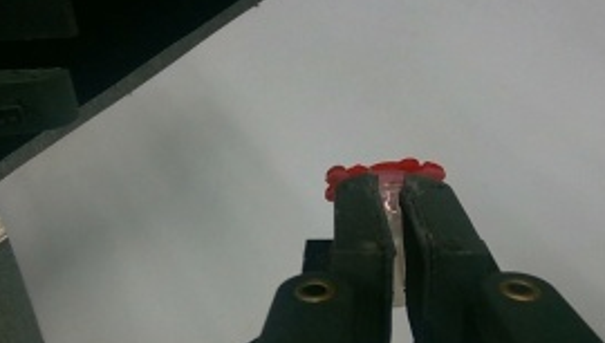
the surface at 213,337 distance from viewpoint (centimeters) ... 28.0
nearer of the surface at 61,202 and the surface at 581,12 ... surface at 581,12
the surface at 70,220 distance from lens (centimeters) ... 35.8
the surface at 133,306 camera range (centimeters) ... 30.7
